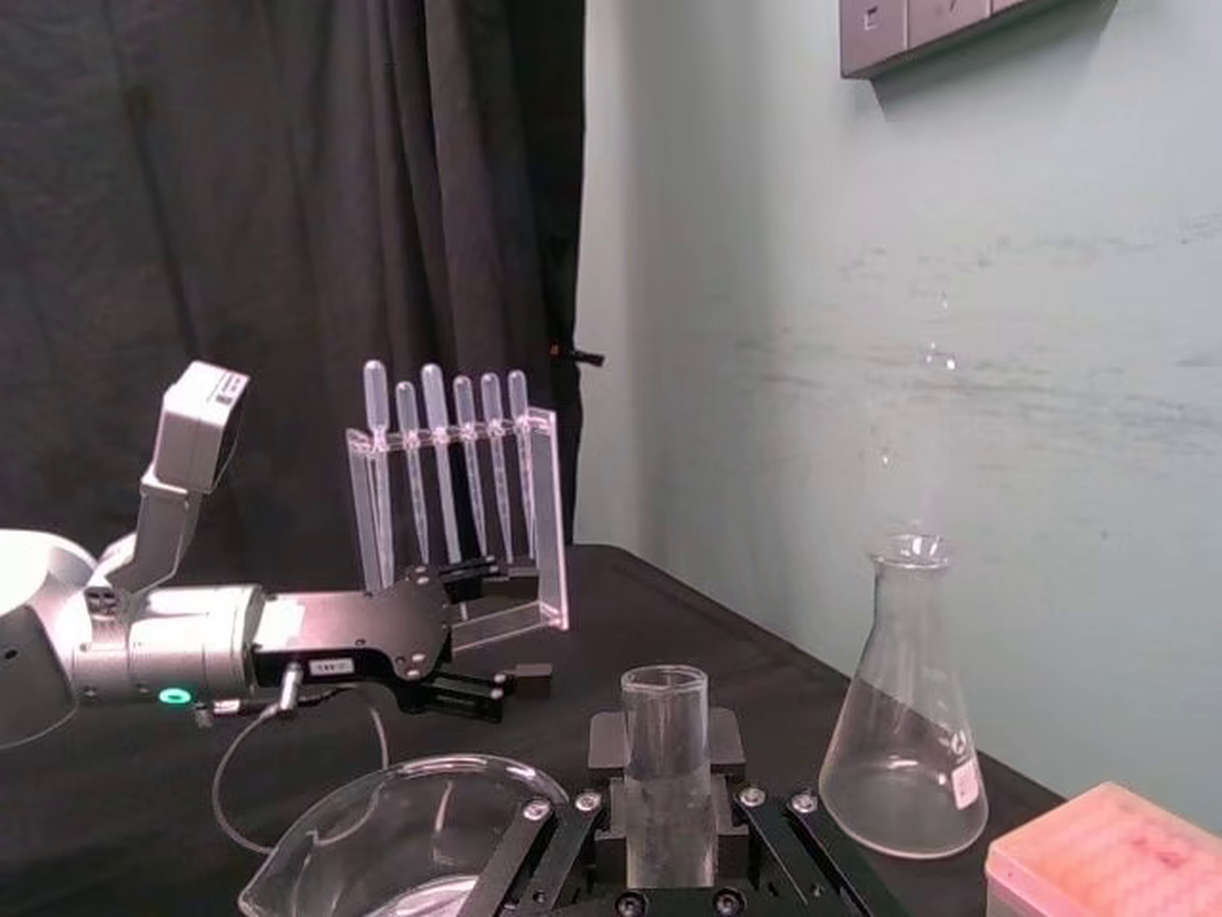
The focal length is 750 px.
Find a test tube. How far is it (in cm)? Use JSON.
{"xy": [665, 763], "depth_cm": 14.4}
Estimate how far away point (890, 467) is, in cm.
81.7
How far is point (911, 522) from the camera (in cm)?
80.5
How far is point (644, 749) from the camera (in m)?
0.14
